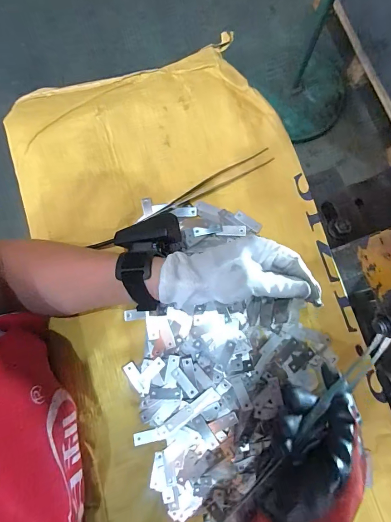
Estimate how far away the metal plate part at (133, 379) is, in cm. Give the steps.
Endpoints: (126, 364), (144, 395)
Actual span ≈ 4.0 cm
Span in the image = √((144 − 126)² + (395 − 364)²) = 36 px
Focal length ≈ 320 px
Depth = focal length × actual span ÷ span in the image = 320 × 4.0 ÷ 36 = 35.6 cm
